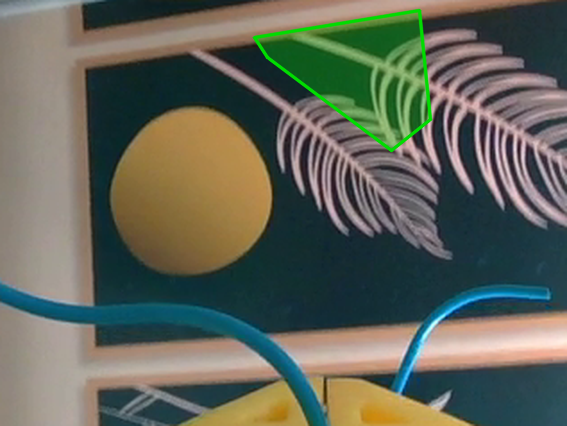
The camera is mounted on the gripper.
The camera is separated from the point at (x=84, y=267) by 782 mm.
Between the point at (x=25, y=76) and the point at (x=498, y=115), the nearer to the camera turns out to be the point at (x=498, y=115).
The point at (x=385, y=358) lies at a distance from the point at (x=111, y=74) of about 426 mm.
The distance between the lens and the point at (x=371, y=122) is 718 mm.
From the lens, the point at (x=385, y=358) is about 702 mm away.
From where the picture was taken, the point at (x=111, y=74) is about 790 mm away.
